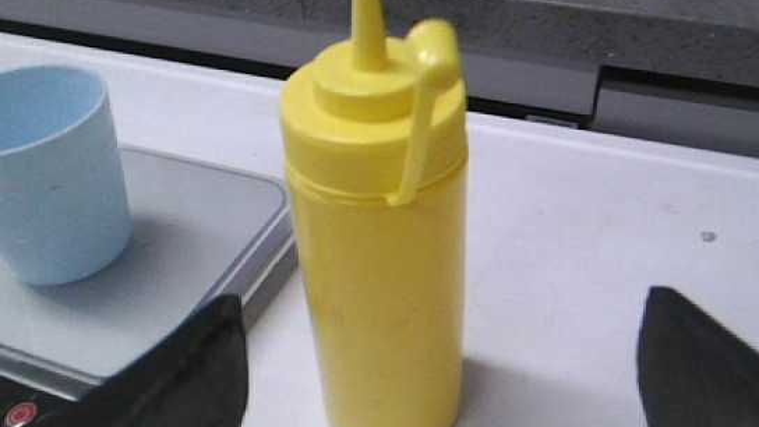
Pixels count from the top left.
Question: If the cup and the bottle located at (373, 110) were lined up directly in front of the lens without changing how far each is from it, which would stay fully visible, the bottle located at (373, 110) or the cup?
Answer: the bottle

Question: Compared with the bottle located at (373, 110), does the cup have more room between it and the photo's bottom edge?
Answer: no

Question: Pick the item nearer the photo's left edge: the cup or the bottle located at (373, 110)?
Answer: the cup

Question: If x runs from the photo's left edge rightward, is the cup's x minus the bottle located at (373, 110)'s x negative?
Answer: yes

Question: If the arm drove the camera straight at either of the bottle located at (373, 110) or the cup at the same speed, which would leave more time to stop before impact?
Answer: the cup

